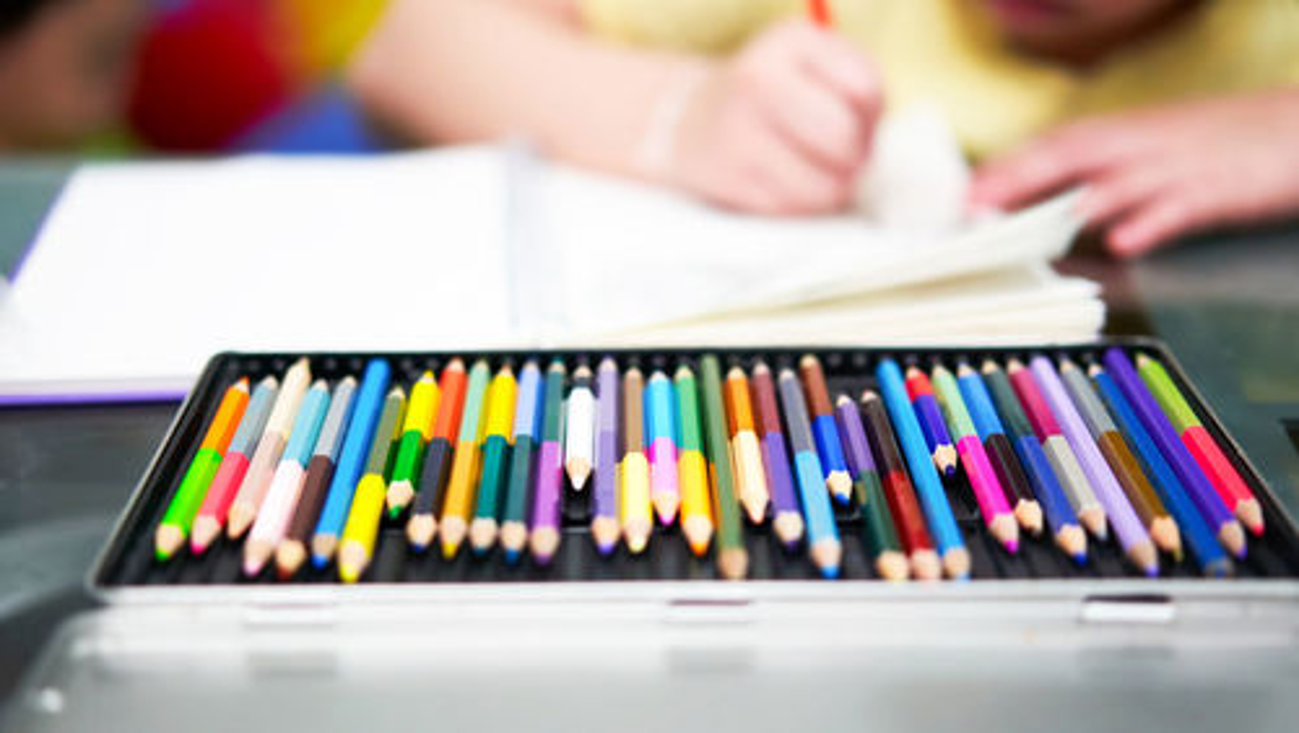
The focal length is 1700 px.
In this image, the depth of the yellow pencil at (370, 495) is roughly 475 millimeters.
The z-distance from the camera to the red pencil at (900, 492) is 480 millimeters.
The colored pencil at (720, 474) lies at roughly 491 millimeters from the camera.
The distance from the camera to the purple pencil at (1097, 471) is 492 millimeters.
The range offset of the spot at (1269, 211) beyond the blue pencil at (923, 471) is 215 millimeters.
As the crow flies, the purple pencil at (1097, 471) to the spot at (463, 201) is 300 millimeters.
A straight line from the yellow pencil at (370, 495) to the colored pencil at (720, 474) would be 100 millimeters long.
